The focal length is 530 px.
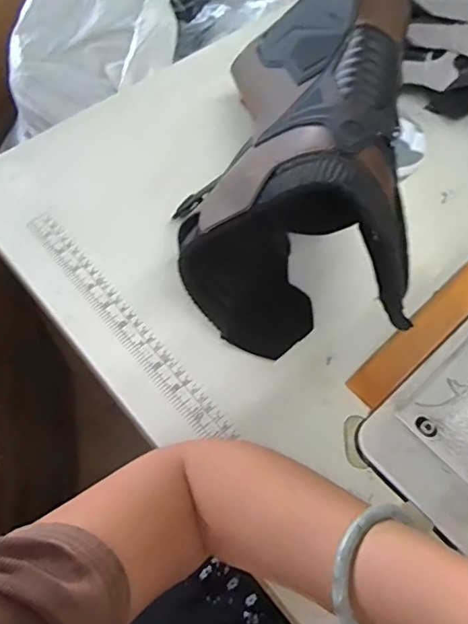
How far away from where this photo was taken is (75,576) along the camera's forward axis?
242 mm

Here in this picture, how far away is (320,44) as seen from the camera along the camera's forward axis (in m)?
0.414

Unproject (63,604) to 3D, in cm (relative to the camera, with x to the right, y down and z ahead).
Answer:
(-7.4, 12.6, 23.0)

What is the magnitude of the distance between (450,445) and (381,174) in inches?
8.69

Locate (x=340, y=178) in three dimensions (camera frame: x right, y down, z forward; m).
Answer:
(0.062, -0.078, 0.305)

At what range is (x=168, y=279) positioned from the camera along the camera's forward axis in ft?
1.647

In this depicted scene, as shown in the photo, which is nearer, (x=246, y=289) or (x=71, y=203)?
(x=246, y=289)

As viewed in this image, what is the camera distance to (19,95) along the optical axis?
2.799ft

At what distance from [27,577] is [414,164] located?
0.503m

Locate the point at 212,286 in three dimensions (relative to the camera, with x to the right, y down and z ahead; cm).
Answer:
(-1.8, -2.2, 44.0)

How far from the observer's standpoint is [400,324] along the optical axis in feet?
1.229

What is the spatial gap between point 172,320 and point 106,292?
0.231ft

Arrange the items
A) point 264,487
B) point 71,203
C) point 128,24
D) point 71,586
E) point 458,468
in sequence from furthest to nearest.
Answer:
point 128,24, point 71,203, point 458,468, point 264,487, point 71,586

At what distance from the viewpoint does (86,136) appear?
58.8 centimetres

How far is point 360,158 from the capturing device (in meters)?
0.319

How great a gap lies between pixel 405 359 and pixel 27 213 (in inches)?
15.65

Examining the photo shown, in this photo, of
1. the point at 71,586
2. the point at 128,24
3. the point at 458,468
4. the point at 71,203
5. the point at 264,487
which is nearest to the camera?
the point at 71,586

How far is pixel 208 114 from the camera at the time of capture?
1.949 ft

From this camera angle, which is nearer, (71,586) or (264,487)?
(71,586)

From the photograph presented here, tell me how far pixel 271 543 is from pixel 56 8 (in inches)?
35.11

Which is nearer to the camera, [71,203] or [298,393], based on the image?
[298,393]

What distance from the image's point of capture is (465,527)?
0.402 m

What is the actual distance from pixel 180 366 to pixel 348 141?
235 millimetres
